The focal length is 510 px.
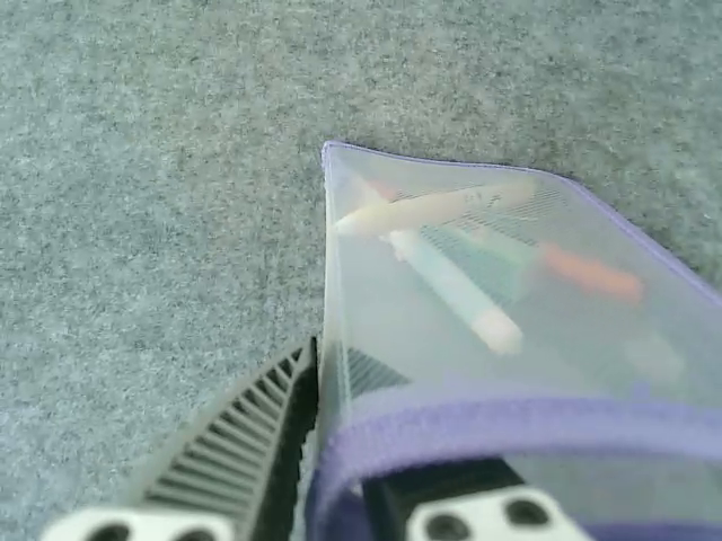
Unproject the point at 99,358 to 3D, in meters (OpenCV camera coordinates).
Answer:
(-0.137, 0.046, 0.271)

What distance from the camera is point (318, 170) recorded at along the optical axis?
279 mm

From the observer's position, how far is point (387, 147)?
11.00 inches

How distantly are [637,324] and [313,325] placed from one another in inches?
5.98

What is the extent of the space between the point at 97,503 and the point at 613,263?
0.280 meters

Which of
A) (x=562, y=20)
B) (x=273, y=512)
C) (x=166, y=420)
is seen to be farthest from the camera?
(x=562, y=20)

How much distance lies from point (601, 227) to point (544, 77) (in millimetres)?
91

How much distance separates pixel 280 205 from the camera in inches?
10.93

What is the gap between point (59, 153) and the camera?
0.289 m

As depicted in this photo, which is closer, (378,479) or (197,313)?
(378,479)

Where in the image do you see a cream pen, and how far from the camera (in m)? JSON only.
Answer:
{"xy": [434, 207], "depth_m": 0.254}

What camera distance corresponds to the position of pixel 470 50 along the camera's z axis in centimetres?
28.6

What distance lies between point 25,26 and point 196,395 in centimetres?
24.4

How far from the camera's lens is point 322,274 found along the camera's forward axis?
0.887ft

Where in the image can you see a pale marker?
(457, 295)

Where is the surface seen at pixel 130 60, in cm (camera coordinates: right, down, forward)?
(-13.2, -12.2, 29.6)

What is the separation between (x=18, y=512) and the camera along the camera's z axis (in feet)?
0.858

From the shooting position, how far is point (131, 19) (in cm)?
30.0

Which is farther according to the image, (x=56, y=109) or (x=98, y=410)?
(x=56, y=109)
